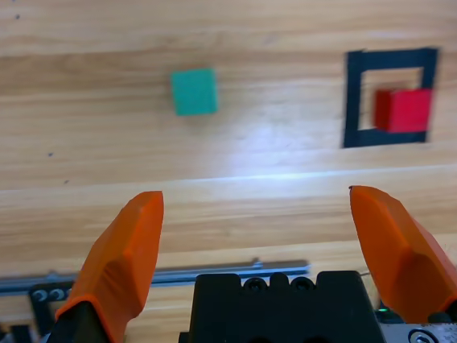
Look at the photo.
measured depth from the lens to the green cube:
12 inches
